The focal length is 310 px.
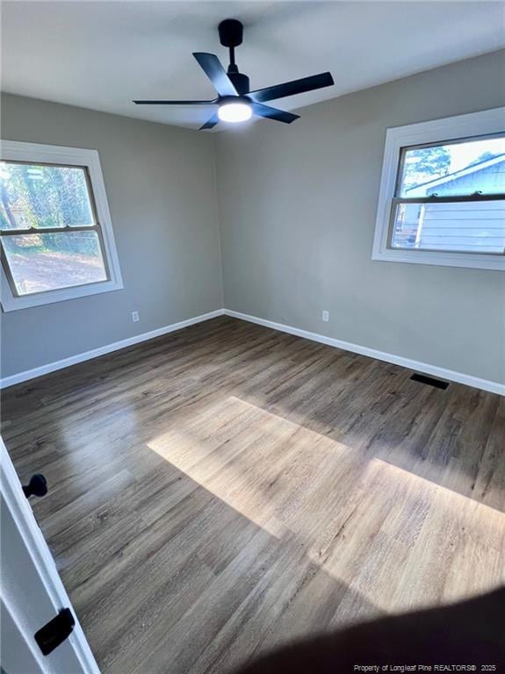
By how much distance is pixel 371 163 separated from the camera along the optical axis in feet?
9.39

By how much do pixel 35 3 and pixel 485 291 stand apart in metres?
3.41

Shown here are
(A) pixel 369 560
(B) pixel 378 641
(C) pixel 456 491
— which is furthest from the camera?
(C) pixel 456 491

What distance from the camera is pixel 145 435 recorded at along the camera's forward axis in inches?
90.4

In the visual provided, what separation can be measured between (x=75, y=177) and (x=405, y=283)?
3425 millimetres

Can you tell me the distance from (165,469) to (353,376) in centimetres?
192

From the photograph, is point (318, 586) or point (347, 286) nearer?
point (318, 586)

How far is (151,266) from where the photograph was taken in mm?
3846

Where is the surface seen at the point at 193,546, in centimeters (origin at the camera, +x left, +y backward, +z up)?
(29, -152, -105)

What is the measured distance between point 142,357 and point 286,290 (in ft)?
6.37

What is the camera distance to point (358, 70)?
2.36 meters

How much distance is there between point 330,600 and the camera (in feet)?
4.25

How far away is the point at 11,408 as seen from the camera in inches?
105

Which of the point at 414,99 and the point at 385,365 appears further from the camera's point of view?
the point at 385,365

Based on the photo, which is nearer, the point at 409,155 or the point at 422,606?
the point at 422,606

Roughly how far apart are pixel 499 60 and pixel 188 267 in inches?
137

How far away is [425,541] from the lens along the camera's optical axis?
1.51m

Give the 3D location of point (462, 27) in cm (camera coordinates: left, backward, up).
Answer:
(-127, -184, 187)

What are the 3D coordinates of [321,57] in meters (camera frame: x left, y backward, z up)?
(-0.49, -2.16, 1.98)

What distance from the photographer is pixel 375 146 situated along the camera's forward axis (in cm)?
280

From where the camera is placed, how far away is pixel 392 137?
8.76 ft

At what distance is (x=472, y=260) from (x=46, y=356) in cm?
413

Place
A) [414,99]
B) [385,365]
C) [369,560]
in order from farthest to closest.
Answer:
[385,365] → [414,99] → [369,560]
